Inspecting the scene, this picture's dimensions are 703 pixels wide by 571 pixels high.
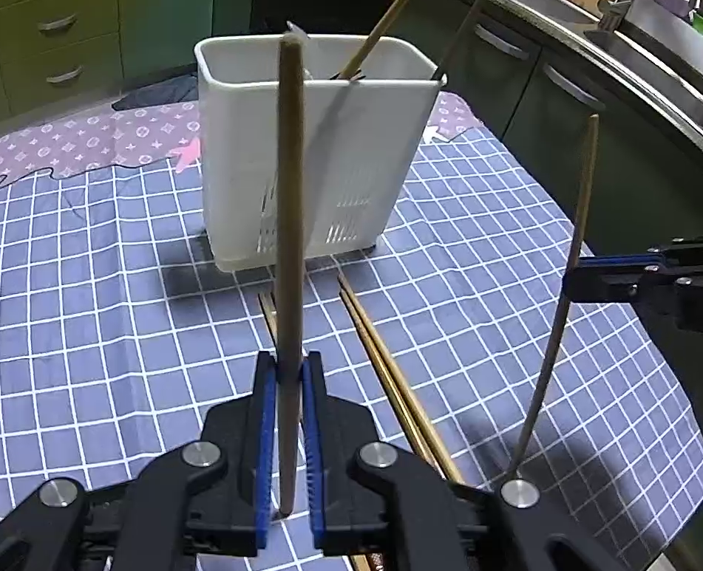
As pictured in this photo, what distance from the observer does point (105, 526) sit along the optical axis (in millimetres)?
61

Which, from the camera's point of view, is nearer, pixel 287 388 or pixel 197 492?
pixel 197 492

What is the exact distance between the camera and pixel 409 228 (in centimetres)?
39.8

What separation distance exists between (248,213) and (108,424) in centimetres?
16.1

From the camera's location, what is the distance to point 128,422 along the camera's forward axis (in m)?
0.245

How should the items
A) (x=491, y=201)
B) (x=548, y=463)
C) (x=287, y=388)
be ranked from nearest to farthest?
(x=287, y=388), (x=548, y=463), (x=491, y=201)

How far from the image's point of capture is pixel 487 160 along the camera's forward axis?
19.79 inches

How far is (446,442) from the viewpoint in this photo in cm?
28.8

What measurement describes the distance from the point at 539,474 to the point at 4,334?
0.390m

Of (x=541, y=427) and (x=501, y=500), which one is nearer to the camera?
(x=501, y=500)

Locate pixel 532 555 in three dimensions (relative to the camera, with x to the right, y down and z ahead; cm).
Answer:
(2.9, 4.2, 5.7)

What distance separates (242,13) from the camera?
1412mm

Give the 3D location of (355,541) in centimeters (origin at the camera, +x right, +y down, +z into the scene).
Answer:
(0.2, 4.4, 7.0)

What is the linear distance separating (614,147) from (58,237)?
2.891ft

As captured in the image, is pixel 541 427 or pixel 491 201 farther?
pixel 491 201

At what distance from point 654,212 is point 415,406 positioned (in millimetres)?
716

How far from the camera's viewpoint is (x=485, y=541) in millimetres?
71

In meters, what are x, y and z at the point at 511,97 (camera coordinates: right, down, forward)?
(0.351, -0.385, 0.862)

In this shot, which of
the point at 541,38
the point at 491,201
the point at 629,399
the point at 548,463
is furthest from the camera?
the point at 541,38

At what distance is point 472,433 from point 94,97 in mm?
1822

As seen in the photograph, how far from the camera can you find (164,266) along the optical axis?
31.8cm

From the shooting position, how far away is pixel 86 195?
1.118ft

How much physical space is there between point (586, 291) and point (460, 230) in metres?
0.220
